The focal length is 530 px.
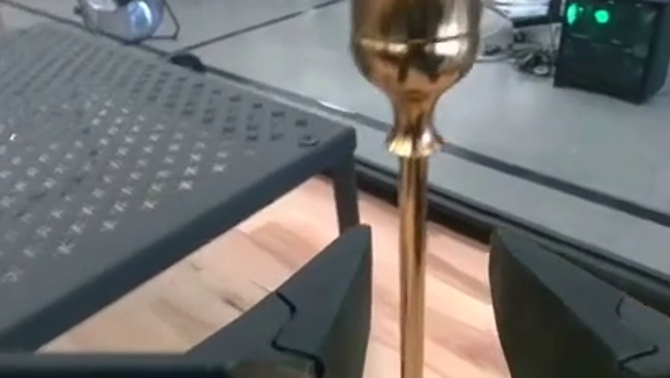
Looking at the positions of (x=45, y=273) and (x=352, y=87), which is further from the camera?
(x=352, y=87)

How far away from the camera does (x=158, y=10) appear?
11.272 feet

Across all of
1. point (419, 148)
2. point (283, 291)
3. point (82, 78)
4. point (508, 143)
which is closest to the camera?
point (283, 291)

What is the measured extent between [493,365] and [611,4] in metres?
2.45

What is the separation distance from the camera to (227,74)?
288.6 centimetres

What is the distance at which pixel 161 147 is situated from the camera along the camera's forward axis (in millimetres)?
248

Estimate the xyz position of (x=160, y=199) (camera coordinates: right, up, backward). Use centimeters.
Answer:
(-6.6, -0.4, -21.2)

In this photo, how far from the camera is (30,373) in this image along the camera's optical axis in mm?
37

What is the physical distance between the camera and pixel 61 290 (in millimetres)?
174

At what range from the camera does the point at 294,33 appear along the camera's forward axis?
3.42m

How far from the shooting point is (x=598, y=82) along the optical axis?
244.2 centimetres

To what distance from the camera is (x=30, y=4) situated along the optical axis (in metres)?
3.96

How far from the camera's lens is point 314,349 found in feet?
0.20

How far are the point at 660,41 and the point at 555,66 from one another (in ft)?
1.64

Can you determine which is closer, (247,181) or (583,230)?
(247,181)

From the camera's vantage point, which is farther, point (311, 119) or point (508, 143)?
point (508, 143)

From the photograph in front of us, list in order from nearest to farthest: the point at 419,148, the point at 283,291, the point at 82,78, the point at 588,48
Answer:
the point at 283,291 < the point at 419,148 < the point at 82,78 < the point at 588,48

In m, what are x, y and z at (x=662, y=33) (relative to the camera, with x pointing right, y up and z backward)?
(1.438, 0.680, -2.178)

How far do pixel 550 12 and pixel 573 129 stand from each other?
46.27 inches

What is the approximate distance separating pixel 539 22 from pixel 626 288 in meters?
3.13

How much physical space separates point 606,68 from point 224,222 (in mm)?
2619

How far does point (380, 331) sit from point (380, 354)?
0.02 metres

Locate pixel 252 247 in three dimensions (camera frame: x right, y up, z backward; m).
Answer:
(-0.060, -0.042, -0.404)
